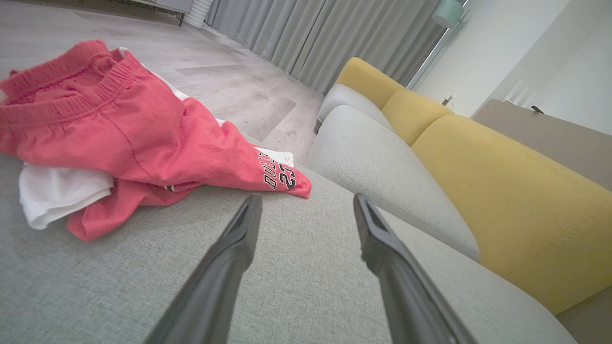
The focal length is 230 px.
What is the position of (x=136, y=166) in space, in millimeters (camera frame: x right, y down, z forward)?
(-136, -13, 184)

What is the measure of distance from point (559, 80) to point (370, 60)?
224.5 centimetres

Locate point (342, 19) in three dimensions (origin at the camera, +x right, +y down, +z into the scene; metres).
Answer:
(0.480, -2.190, 3.090)

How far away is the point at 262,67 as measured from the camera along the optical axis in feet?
9.276

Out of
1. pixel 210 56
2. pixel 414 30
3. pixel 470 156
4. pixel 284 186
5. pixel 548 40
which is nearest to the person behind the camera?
pixel 284 186

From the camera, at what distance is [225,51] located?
2529 millimetres

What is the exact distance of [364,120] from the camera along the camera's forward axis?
50.02 inches

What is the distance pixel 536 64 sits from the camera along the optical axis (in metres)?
1.478

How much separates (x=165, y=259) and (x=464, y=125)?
1.496 m

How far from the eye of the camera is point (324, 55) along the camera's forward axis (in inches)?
130.06

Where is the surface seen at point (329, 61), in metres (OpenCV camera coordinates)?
(0.328, -1.737, 3.338)

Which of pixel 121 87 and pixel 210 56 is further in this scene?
pixel 210 56

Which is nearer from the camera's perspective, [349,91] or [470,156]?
[470,156]

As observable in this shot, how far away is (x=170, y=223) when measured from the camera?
20.7 centimetres

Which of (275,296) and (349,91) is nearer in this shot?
(275,296)

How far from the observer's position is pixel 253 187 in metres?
0.275

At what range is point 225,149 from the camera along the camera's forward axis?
9.35 inches

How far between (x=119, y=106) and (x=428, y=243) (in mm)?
500

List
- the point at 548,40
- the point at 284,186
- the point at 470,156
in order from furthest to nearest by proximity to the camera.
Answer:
the point at 548,40, the point at 470,156, the point at 284,186

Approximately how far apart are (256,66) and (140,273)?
2.971 m

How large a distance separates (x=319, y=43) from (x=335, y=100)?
1.997 m

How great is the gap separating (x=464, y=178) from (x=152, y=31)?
2.420 metres

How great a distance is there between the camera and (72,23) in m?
1.243
